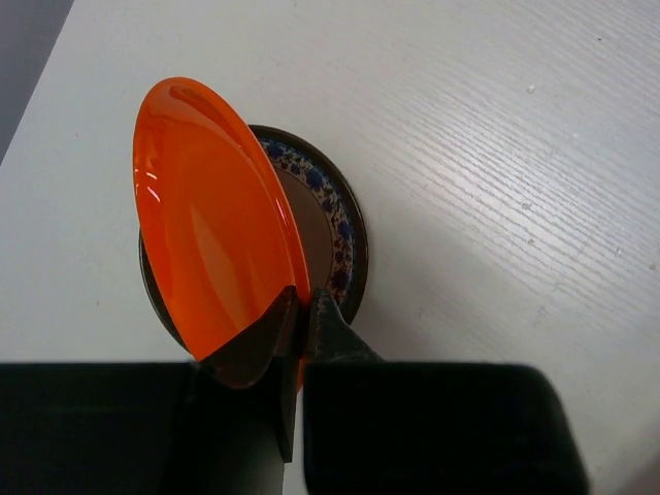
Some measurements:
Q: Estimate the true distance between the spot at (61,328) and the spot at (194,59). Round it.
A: about 9 inches
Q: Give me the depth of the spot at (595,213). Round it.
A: about 8 inches
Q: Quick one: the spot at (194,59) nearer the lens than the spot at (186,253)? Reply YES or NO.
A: NO
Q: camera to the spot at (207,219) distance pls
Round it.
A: about 8 inches
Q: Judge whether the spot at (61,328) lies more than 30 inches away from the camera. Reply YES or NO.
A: NO
